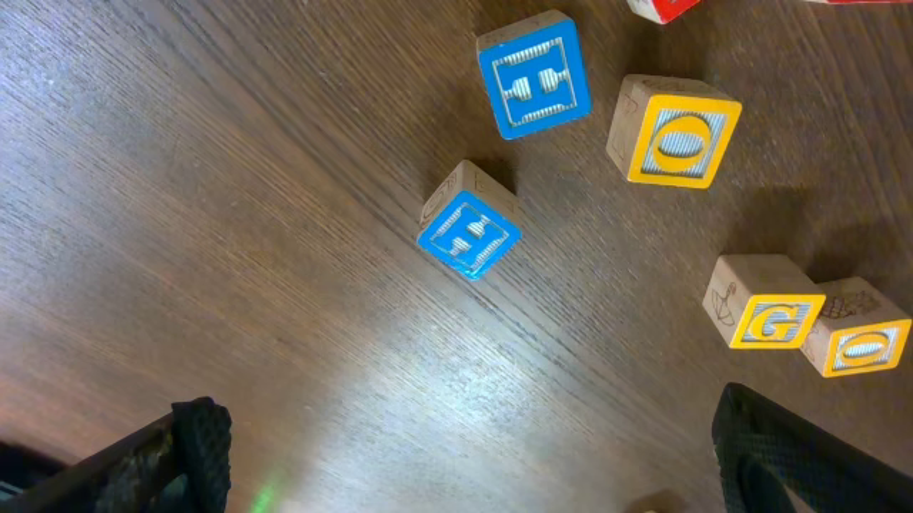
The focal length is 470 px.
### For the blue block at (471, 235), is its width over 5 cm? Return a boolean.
false

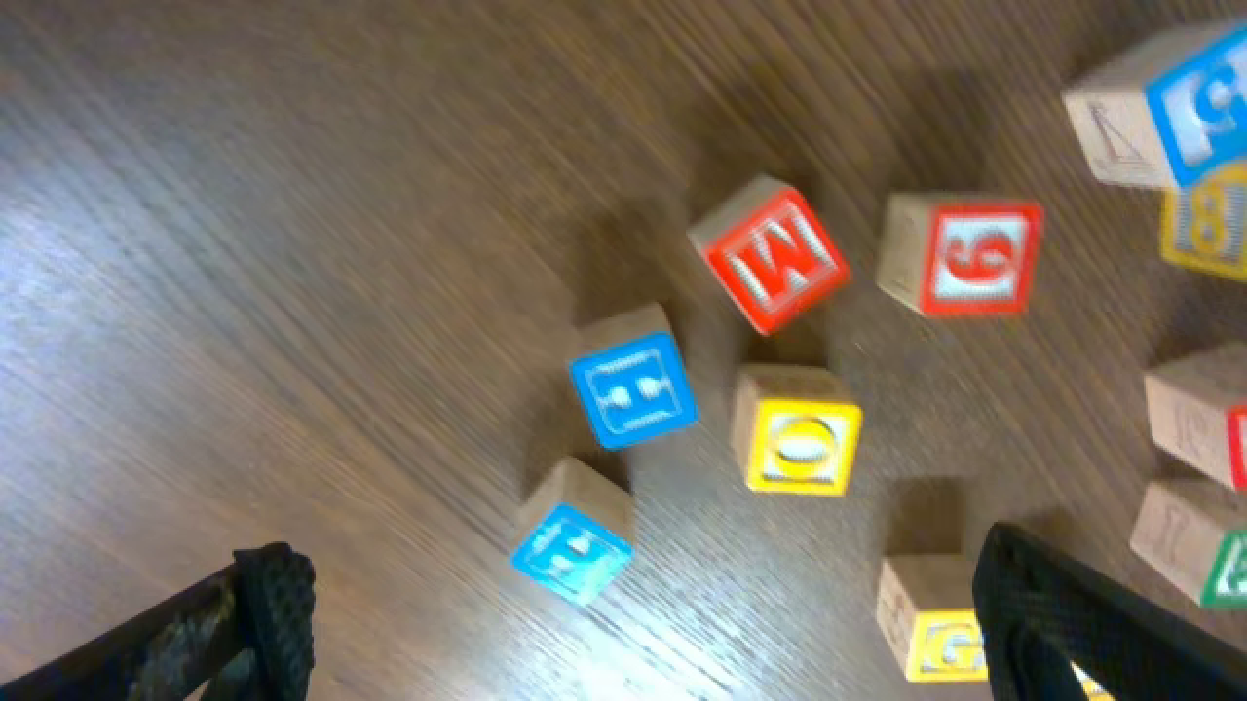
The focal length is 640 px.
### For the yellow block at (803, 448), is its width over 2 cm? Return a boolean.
true

